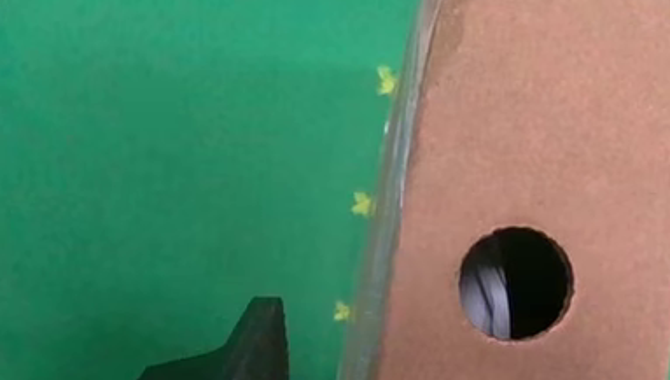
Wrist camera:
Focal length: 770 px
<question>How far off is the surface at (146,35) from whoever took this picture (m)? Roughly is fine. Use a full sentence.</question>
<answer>As far as I can tell, the surface at (146,35) is 0.40 m from the camera.</answer>
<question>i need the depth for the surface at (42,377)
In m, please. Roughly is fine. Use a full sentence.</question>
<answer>In this image, the depth of the surface at (42,377) is roughly 0.38 m.</answer>
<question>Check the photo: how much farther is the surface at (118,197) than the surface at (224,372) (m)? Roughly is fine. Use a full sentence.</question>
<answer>The additional distance from the camera to the surface at (118,197), beyond the surface at (224,372), is 0.27 m.</answer>
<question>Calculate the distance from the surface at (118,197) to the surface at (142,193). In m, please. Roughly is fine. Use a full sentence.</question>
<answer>The estimated distance from the surface at (142,193) to the surface at (118,197) is 0.01 m.</answer>
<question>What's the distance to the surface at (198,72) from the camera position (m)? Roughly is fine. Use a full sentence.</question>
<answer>In camera coordinates, the surface at (198,72) has a depth of 0.39 m.</answer>
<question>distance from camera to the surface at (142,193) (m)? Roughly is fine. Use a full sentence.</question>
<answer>The camera is separated from the surface at (142,193) by 0.39 m.</answer>
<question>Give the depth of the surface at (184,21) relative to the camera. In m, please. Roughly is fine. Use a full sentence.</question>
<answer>The surface at (184,21) has a depth from the camera of 0.39 m.</answer>
